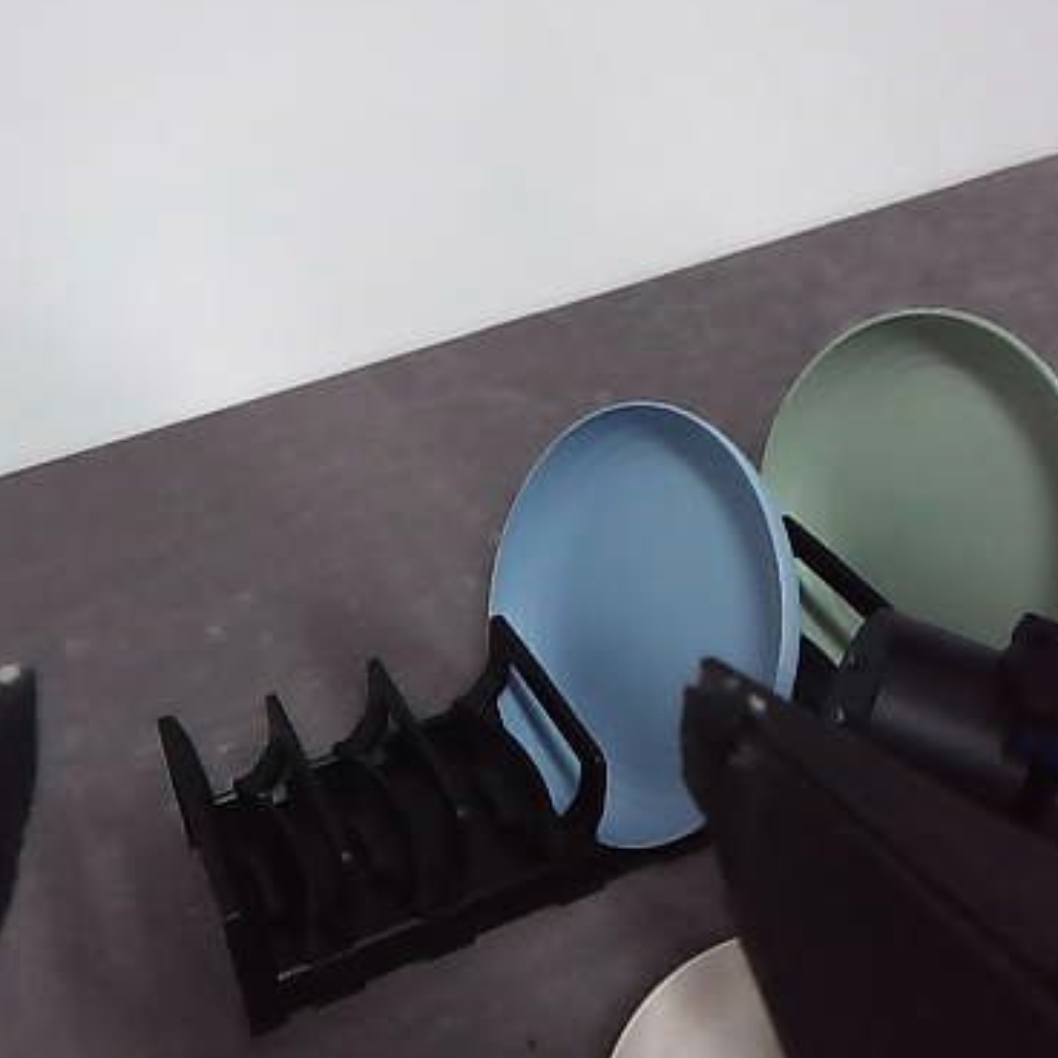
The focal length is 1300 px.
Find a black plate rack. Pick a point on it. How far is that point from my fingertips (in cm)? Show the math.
Where the fingertips would meet: pixel (363, 708), depth ≈ 13.3 cm
Black plate rack: pixel (357, 861), depth ≈ 60.2 cm
Forward = object depth − fingertip depth = 60.2 − 13.3 = 46.9 cm
Right of the fingertips ≈ -0.3 cm
Down from the fingertips ≈ 16.5 cm
Distance = √(forward² + right² + down²) = √(46.9² + (-0.3)² + 16.5²) = 49.7 cm
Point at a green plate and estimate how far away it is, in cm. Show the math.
Location: (932, 449)
Edges: (870, 579), (1050, 370)
Apparent size = √((1050 − 870)² + (579 − 370)²) = 276 px
Real size ≈ 13.9 cm
Depth = focal length × real size / apparent size = 1300 × 13.9 / 276 = 65.5 cm
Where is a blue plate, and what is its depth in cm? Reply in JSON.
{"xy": [645, 564], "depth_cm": 61.8}
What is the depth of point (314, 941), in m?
0.564
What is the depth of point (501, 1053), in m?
0.539
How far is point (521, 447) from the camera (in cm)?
88.0
